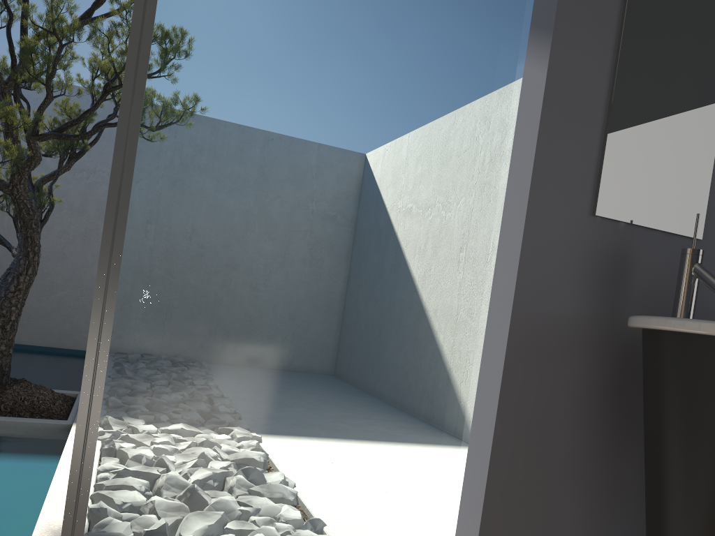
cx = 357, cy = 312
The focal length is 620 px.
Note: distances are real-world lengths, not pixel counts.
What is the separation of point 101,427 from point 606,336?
3.91ft

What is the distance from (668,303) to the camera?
5.27 ft

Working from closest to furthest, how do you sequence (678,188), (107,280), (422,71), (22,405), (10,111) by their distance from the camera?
(107,280) → (422,71) → (678,188) → (10,111) → (22,405)

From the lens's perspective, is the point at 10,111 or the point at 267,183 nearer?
the point at 267,183

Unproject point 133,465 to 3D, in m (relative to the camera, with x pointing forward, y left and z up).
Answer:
(1.28, 0.47, -0.32)

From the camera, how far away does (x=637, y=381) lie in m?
1.59

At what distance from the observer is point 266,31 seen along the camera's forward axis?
1321mm

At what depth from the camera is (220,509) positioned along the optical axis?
4.44 ft

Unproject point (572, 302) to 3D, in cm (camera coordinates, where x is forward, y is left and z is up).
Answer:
(150, -52, 2)

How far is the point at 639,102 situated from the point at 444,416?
91 cm

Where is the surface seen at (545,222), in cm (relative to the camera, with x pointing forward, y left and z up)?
(146, -44, 21)

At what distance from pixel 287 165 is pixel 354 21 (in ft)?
1.19

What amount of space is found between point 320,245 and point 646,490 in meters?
0.86

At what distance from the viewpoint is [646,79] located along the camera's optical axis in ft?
4.99

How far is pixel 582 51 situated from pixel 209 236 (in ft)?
3.20

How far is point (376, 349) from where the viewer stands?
1.46 metres

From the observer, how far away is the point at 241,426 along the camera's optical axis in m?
1.36

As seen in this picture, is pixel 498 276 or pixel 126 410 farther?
pixel 498 276

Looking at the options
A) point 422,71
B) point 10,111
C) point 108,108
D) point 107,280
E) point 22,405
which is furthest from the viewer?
point 108,108

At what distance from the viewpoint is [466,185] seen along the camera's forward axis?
151 centimetres

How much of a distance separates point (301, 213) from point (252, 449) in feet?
1.76

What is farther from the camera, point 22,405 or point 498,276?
point 22,405

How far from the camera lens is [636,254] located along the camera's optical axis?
156 cm
